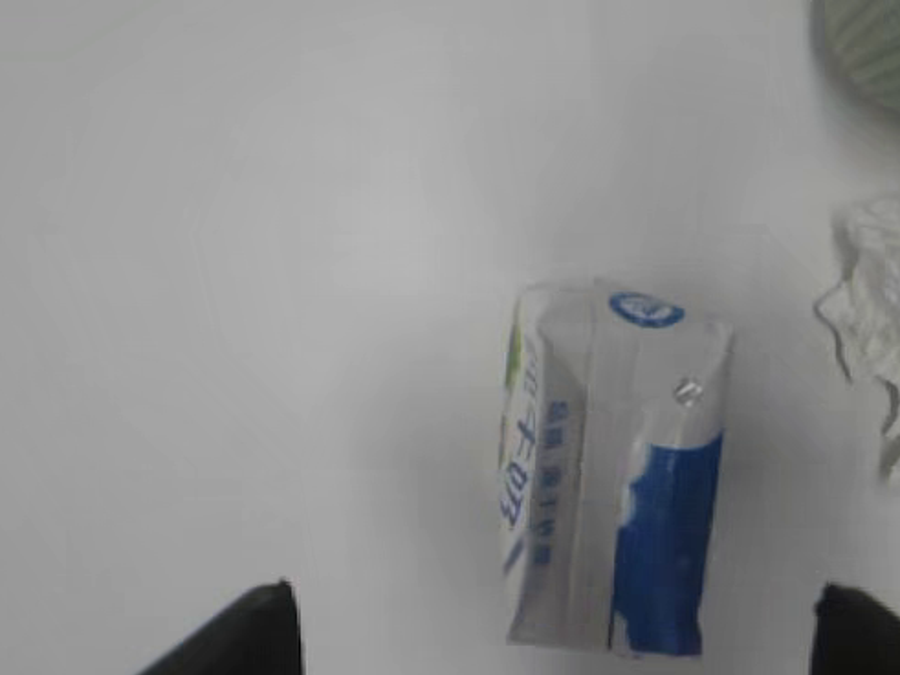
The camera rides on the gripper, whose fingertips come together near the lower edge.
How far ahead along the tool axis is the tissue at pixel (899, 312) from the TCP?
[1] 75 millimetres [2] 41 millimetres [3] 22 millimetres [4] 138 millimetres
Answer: 4
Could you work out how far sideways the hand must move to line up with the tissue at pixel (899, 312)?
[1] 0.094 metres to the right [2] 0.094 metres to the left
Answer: 1
